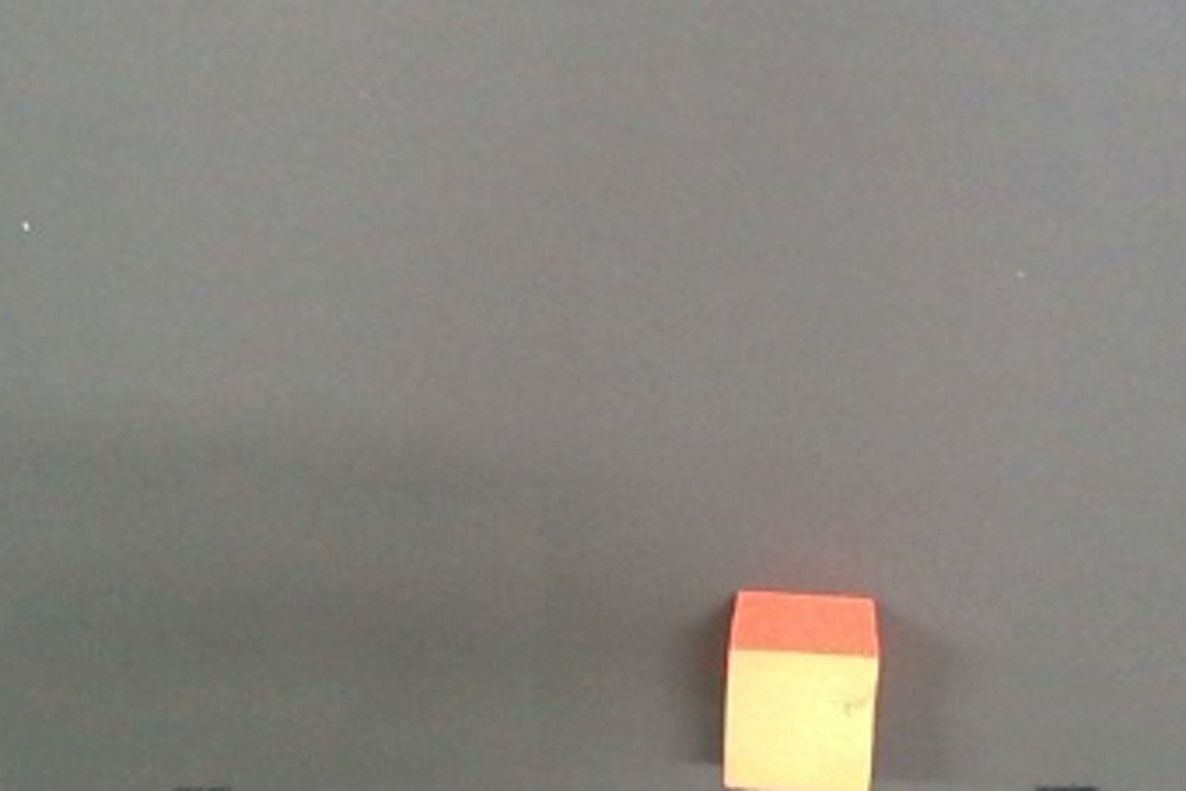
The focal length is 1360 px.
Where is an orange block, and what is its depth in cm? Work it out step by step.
Pixel: (802, 649)
Opposite edges: (730, 689), (873, 698)
Size in pixels = √((873 - 730)² + (698 - 689)²) = 143 px
Real size ≈ 6.0 cm
Depth = focal length · real size / size in pixels = 1360 · 6.0 / 143 = 57.1 cm
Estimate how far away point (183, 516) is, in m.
0.620
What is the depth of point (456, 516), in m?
0.610
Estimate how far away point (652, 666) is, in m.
0.618
